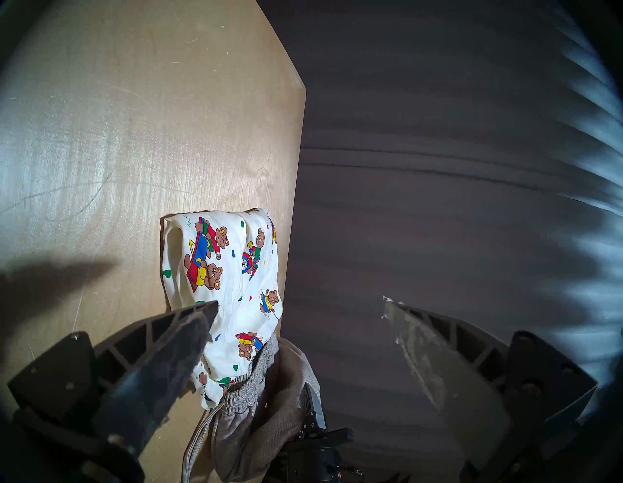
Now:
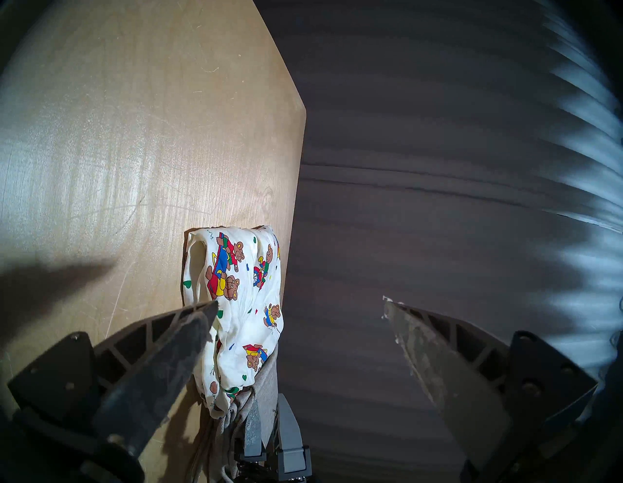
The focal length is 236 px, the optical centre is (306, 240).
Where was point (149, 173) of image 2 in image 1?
[116, 148]
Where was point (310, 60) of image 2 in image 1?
[313, 40]
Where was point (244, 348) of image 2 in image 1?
[237, 336]
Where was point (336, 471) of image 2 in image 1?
[344, 459]
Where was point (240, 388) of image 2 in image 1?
[232, 378]
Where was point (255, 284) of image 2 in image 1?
[245, 271]
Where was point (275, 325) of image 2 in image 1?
[272, 311]
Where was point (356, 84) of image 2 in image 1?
[362, 62]
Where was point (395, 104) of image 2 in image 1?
[403, 83]
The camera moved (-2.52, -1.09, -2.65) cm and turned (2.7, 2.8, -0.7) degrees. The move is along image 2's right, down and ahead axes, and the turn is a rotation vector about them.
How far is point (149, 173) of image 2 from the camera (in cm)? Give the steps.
In image 1: (116, 148)
Lens distortion: too large to triangulate
Depth ≈ 19.2 cm
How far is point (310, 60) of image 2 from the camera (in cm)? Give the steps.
In image 1: (313, 40)
Lens distortion: too large to triangulate
Depth ≈ 107.8 cm
